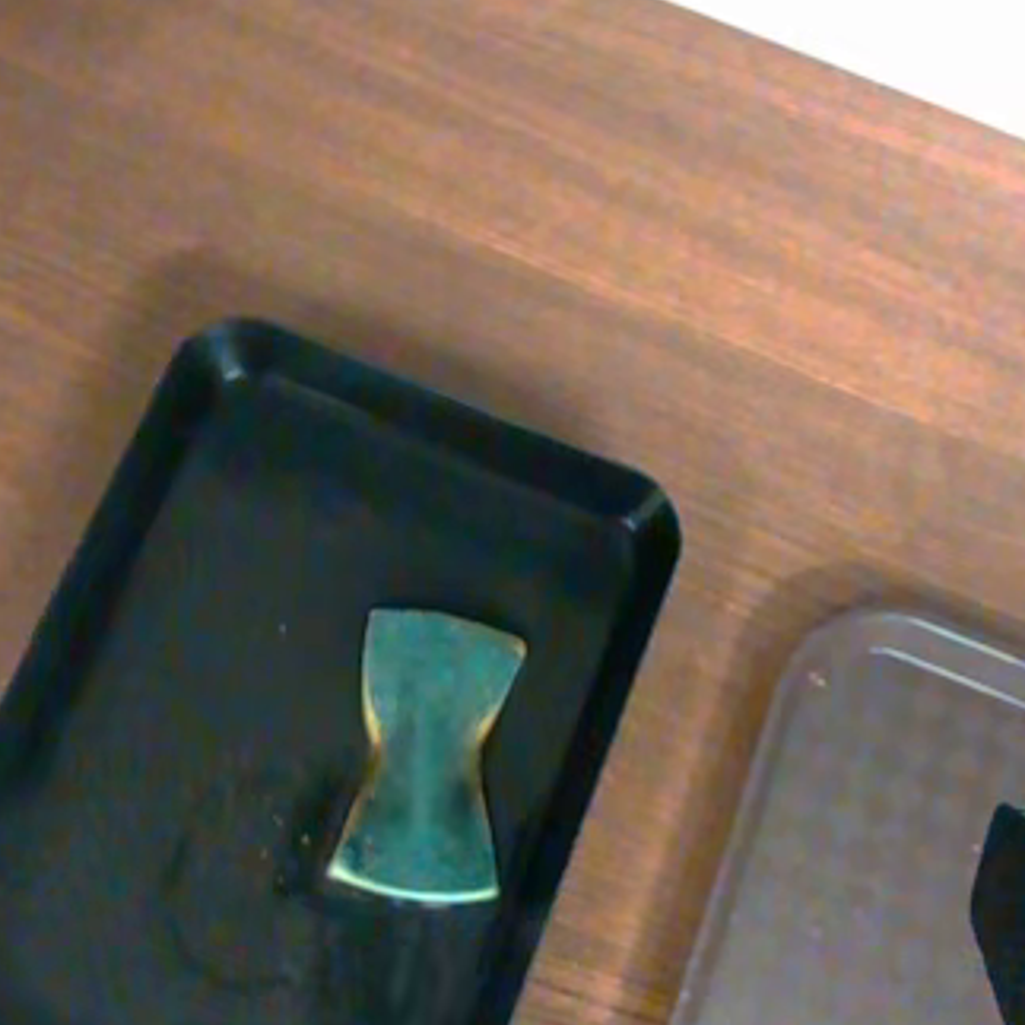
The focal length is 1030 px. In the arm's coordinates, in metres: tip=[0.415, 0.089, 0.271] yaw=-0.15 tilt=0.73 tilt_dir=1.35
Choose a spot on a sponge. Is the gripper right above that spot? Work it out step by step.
Sponge: at (429, 760)
Spot straight below the gripper: (419, 811)
Gap right in the image ≈ 0.003 m
Gap up in the image ≈ 0.017 m
Image right, in the arm's axes = (cos(yaw), sin(yaw)) = (cos(-0.15), sin(-0.15)) = (0.989, -0.149)
Image up, in the arm's axes = (-sin(yaw), cos(yaw)) = (0.149, 0.989)
Move = gap right * image right + gap up * image up = 0.003 * (0.989, -0.149) + 0.017 * (0.149, 0.989) = (0.005, 0.016) m
Target = tip + move = (0.415, 0.089) + (0.005, 0.016) = (0.420, 0.105) m
Length of the move = sqrt(0.005^2 + 0.016^2) = 0.017 m
Lined up (within 0.02 m)? 0.017 < 0.02, so yes
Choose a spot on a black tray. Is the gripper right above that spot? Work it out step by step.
Black tray: at (99, 661)
Spot straight below the gripper: (419, 811)
Gap right in the image ≈ -0.117 m
Gap up in the image ≈ 0.050 m
Image right, in the arm's axes = (cos(yaw), sin(yaw)) = (cos(-0.15), sin(-0.15)) = (0.989, -0.149)
Image up, in the arm's axes = (-sin(yaw), cos(yaw)) = (0.149, 0.989)
Move = gap right * image right + gap up * image up = -0.117 * (0.989, -0.149) + 0.050 * (0.149, 0.989) = (-0.108, 0.067) m
Target = tip + move = (0.415, 0.089) + (-0.108, 0.067) = (0.307, 0.156) m
Length of the move = sqrt((-0.108)^2 + 0.067^2) = 0.127 m
Lined up (within 0.02 m)? 0.127 >= 0.02, so no
